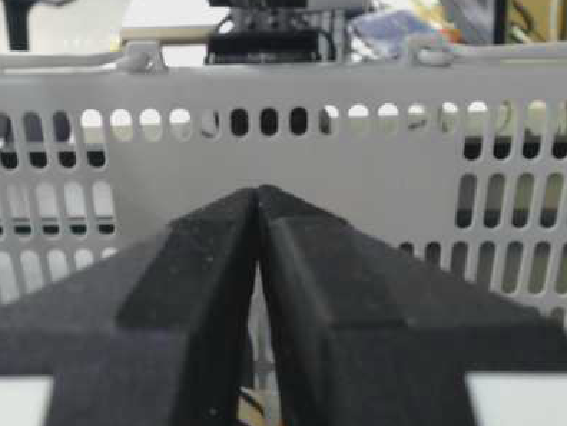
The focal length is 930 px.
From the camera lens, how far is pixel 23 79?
463 millimetres

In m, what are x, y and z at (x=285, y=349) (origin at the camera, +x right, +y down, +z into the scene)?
(0.000, 0.018, 0.123)

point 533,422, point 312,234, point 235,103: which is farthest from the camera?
point 235,103

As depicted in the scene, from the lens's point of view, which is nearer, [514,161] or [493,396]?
[493,396]

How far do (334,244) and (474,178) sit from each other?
0.42 metres

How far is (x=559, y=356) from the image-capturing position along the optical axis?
0.08 meters

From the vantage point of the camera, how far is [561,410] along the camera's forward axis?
0.254ft

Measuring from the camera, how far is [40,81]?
18.25 inches

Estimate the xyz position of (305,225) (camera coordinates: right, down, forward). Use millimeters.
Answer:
(3, 2, 126)

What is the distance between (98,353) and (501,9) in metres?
1.35

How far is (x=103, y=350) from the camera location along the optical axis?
8.3cm

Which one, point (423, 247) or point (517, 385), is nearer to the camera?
point (517, 385)

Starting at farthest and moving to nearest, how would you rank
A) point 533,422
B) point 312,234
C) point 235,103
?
1. point 235,103
2. point 312,234
3. point 533,422

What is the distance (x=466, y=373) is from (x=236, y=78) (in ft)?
1.32

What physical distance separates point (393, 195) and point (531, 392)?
0.43 metres

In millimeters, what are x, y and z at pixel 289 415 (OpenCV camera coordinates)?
(1, 26, 123)

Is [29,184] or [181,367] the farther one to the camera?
[29,184]

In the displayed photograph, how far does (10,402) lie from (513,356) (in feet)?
0.14

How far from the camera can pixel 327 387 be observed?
0.09 m

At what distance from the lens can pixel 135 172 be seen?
0.49 m

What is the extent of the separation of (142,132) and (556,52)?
8.64 inches

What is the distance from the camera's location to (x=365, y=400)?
0.258ft

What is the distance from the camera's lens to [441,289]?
0.10 metres
